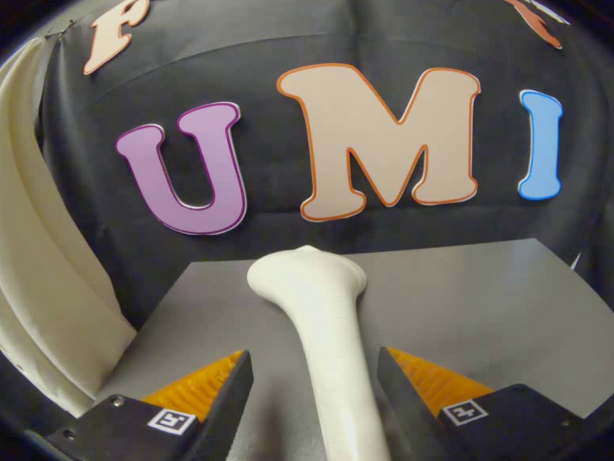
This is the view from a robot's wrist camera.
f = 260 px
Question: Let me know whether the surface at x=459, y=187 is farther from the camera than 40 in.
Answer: Nope

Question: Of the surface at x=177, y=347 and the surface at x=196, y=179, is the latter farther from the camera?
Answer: Yep

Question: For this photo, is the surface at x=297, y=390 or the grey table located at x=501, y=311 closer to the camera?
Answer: surface at x=297, y=390

